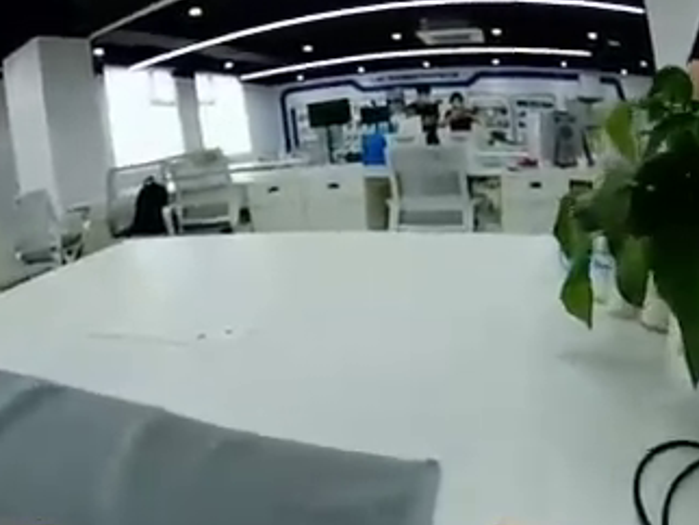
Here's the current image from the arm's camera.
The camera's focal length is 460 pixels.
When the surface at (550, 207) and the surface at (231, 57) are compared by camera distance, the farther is the surface at (231, 57).
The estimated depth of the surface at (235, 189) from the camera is three hundred nine centimetres.
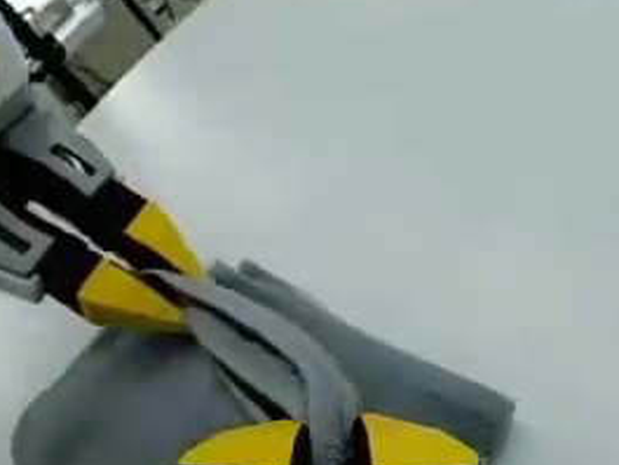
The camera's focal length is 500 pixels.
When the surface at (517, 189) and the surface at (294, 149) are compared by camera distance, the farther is the surface at (294, 149).
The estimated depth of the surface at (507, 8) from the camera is thirty centimetres.
